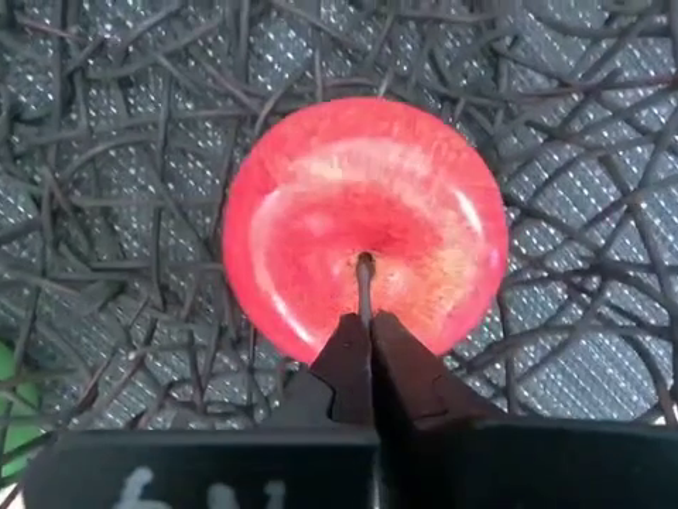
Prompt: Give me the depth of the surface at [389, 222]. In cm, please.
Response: Estimated at 11.5 cm.

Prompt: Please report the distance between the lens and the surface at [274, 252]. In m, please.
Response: Around 0.117 m.

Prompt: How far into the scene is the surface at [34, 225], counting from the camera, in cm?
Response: That's 18.6 cm.

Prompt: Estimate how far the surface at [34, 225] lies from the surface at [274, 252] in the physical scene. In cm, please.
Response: Around 13.2 cm.

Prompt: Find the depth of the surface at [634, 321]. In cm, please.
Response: It's about 22.1 cm away.

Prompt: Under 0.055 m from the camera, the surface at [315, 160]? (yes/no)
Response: No

